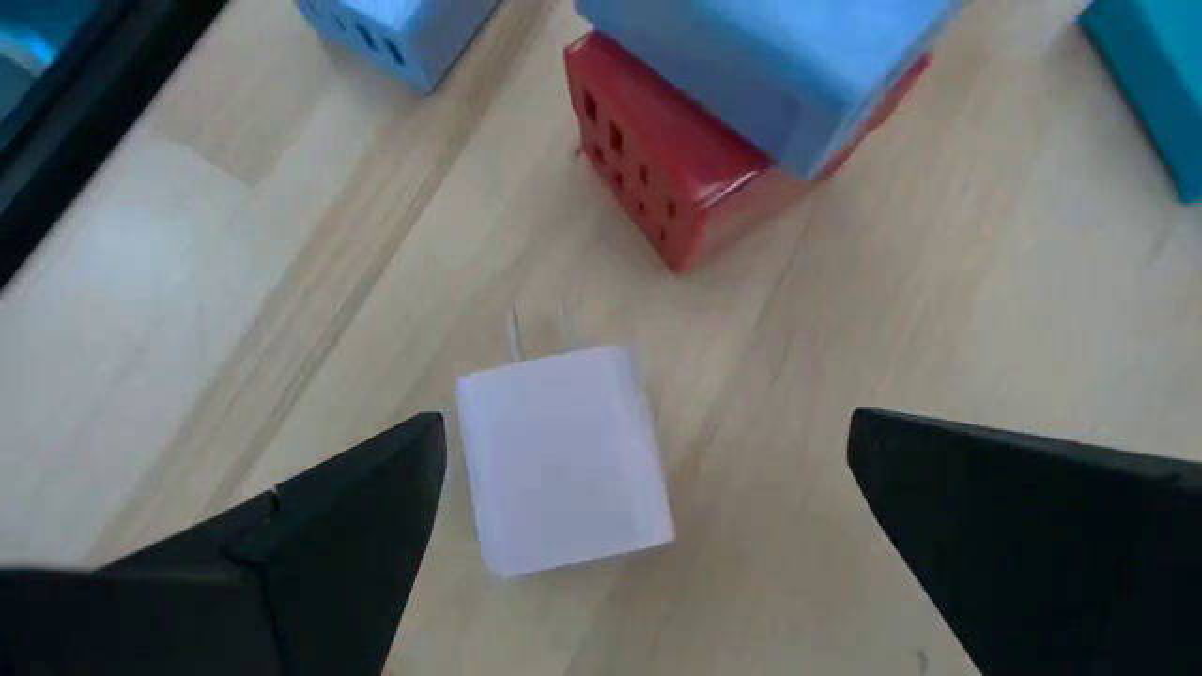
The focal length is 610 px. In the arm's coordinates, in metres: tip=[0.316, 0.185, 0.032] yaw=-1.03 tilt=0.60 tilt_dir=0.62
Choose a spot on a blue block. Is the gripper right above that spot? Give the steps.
Blue block: at (770, 55)
Spot straight below the gripper: (651, 453)
Offset right in the picture ≈ 0.016 m
Offset up in the picture ≈ 0.052 m
Picture right, in the arm's axes = (cos(yaw), sin(yaw)) = (cos(-1.03), sin(-1.03)) = (0.515, -0.857)
Picture up, in the arm's axes = (-sin(yaw), cos(yaw)) = (0.857, 0.515)
Move = offset right × picture right + offset up × picture up = 0.016 × (0.515, -0.857) + 0.052 × (0.857, 0.515) = (0.053, 0.013) m
Goal = tip + move = (0.316, 0.185) + (0.053, 0.013) = (0.369, 0.198) m
Length of the move = √(0.053² + 0.013²) = 0.055 m
Lined up (within 0.02 m)? 0.055 ≥ 0.02, so no
